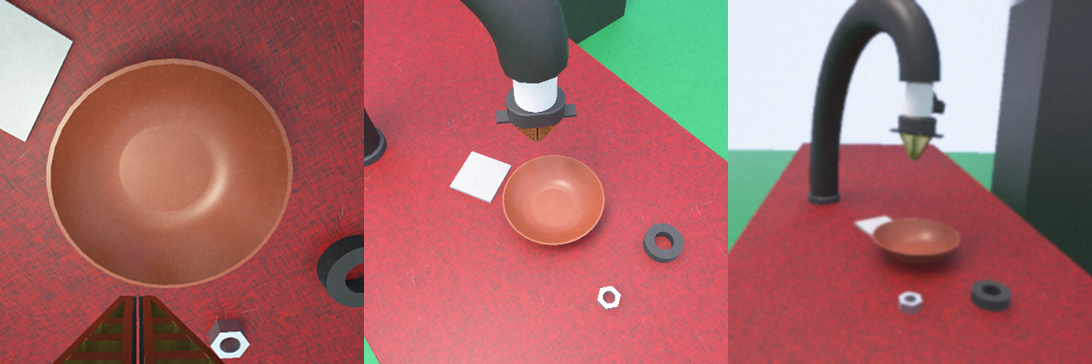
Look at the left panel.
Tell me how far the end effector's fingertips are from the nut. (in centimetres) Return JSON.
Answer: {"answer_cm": 28.6}
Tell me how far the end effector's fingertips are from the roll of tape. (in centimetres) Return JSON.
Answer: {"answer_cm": 26.0}
